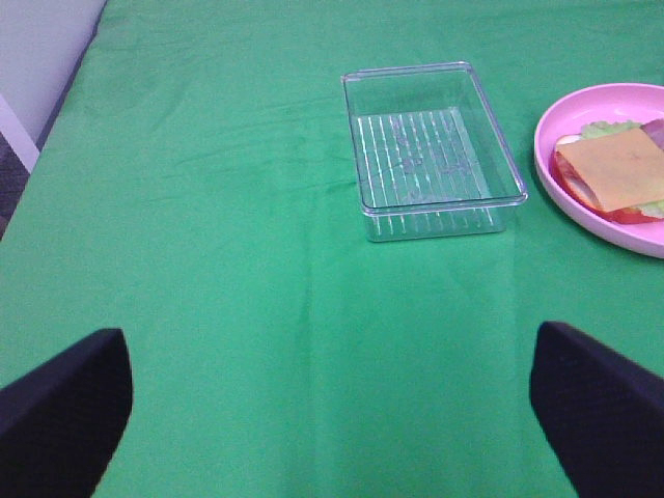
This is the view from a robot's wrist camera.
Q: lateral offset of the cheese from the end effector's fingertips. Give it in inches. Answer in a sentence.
The side-to-side move that centers the gripper on the cheese is 10 inches right.
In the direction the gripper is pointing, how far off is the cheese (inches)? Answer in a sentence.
Counting only the direction the gripper points, the cheese is ahead of the jaw tips by 13 inches.
